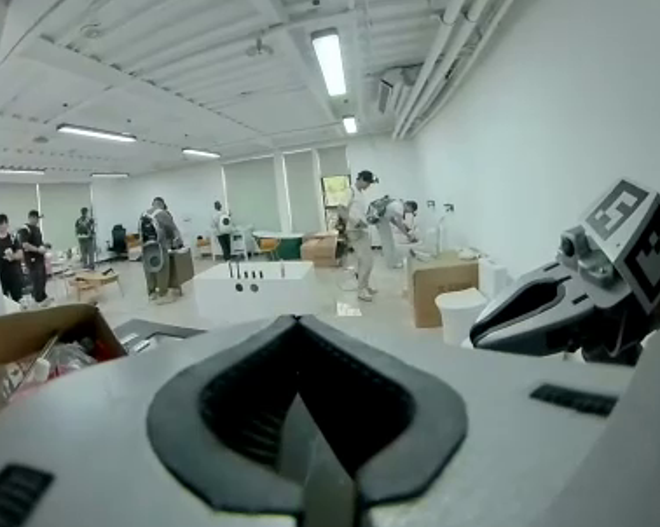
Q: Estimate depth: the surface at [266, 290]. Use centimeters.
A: approx. 320.5 centimeters
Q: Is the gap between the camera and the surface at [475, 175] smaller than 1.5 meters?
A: no
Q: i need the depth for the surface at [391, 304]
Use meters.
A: approx. 3.562 meters
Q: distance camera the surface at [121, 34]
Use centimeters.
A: approx. 113.5 centimeters
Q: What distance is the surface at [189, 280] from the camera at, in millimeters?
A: approx. 4584 millimeters
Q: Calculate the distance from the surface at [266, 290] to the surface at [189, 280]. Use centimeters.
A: approx. 228.0 centimeters
